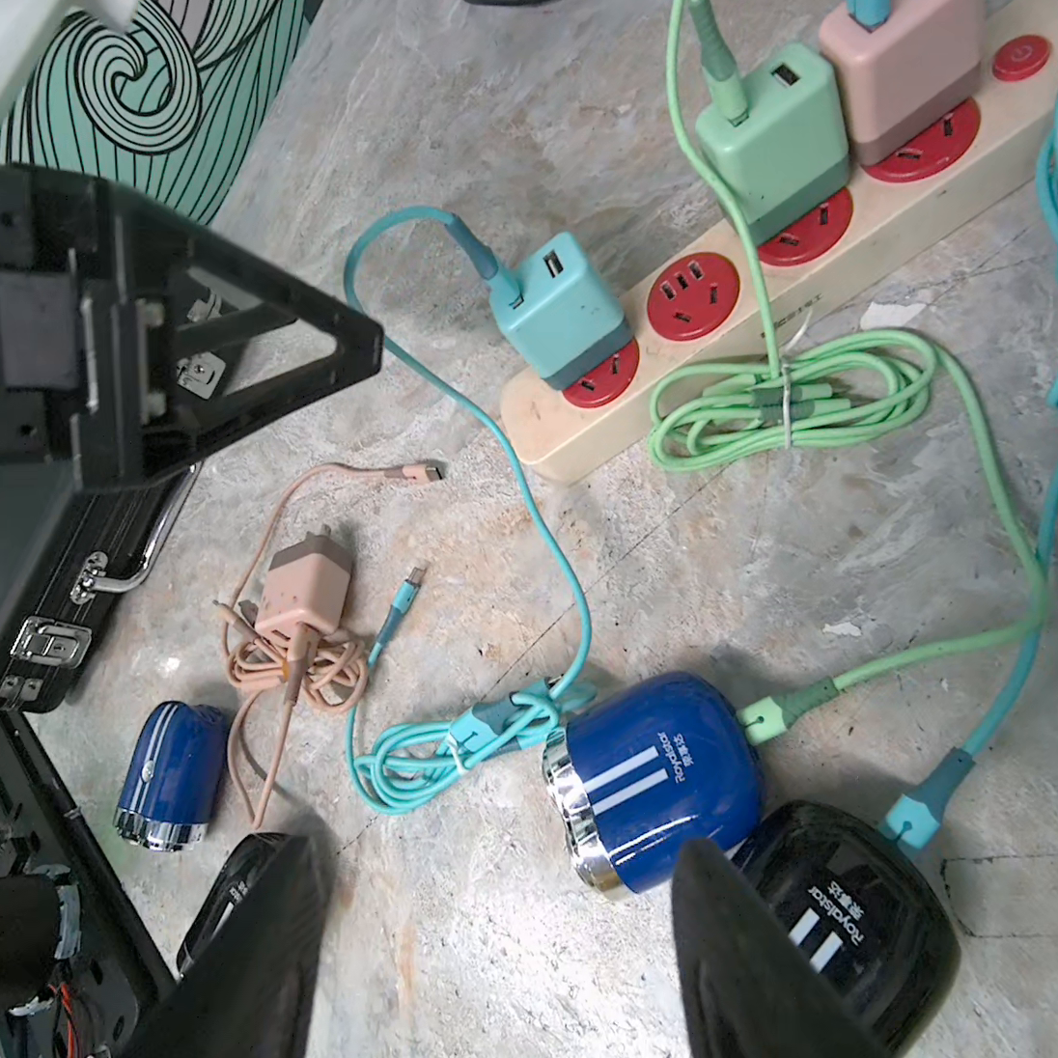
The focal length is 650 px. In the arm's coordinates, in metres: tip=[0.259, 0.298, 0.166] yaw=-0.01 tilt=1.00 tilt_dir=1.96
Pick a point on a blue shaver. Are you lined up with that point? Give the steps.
Blue shaver: pixel (657, 775)
Spot straight below the gripper: (740, 847)
Offset right in the picture ≈ -0.016 m
Offset up in the picture ≈ 0.020 m
Picture right, in the arm's axes = (cos(yaw), sin(yaw)) = (cos(-0.01), sin(-0.01)) = (1.000, -0.010)
Picture up, in the arm's axes = (-sin(yaw), cos(yaw)) = (0.010, 1.000)
Move = offset right * picture right + offset up * picture up = -0.016 * (1.000, -0.010) + 0.020 * (0.010, 1.000) = (-0.016, 0.020) m
Target = tip + move = (0.259, 0.298) + (-0.016, 0.020) = (0.243, 0.318) m
Distance to move = sqrt((-0.016)^2 + 0.020^2) = 0.026 m
Lined up (within 0.02 m)? 0.026 >= 0.02, so no
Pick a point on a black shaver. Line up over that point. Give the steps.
Black shaver: pixel (837, 926)
Spot straight below the gripper: (740, 847)
Offset right in the picture ≈ 0.029 m
Offset up in the picture ≈ -0.018 m
Picture right, in the arm's axes = (cos(yaw), sin(yaw)) = (cos(-0.01), sin(-0.01)) = (1.000, -0.010)
Picture up, in the arm's axes = (-sin(yaw), cos(yaw)) = (0.010, 1.000)
Move = offset right * picture right + offset up * picture up = 0.029 * (1.000, -0.010) + (-0.018) * (0.010, 1.000) = (0.029, -0.018) m
Target = tip + move = (0.259, 0.298) + (0.029, -0.018) = (0.288, 0.280) m
Distance to move = sqrt(0.029^2 + (-0.018)^2) = 0.034 m
Lined up before moving (within 0.02 m)? 0.034 >= 0.02, so no
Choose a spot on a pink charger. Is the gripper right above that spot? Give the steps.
Pink charger: pixel (897, 32)
Spot straight below the gripper: (740, 847)
Offset right in the picture ≈ 0.096 m
Offset up in the picture ≈ 0.211 m
Picture right, in the arm's axes = (cos(yaw), sin(yaw)) = (cos(-0.01), sin(-0.01)) = (1.000, -0.010)
Picture up, in the arm's axes = (-sin(yaw), cos(yaw)) = (0.010, 1.000)
Move = offset right * picture right + offset up * picture up = 0.096 * (1.000, -0.010) + 0.211 * (0.010, 1.000) = (0.098, 0.210) m
Target = tip + move = (0.259, 0.298) + (0.098, 0.210) = (0.357, 0.508) m
Distance to move = sqrt(0.098^2 + 0.210^2) = 0.232 m
Lined up (within 0.02 m)? 0.232 >= 0.02, so no
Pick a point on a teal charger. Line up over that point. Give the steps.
Teal charger: pixel (555, 308)
Spot straight below the gripper: (740, 847)
Offset right in the picture ≈ -0.025 m
Offset up in the picture ≈ 0.170 m
Picture right, in the arm's axes = (cos(yaw), sin(yaw)) = (cos(-0.01), sin(-0.01)) = (1.000, -0.010)
Picture up, in the arm's axes = (-sin(yaw), cos(yaw)) = (0.010, 1.000)
Move = offset right * picture right + offset up * picture up = -0.025 * (1.000, -0.010) + 0.170 * (0.010, 1.000) = (-0.023, 0.170) m
Target = tip + move = (0.259, 0.298) + (-0.023, 0.170) = (0.236, 0.468) m
Distance to move = sqrt((-0.023)^2 + 0.170^2) = 0.172 m
Lined up before moving (within 0.02 m)? 0.172 >= 0.02, so no
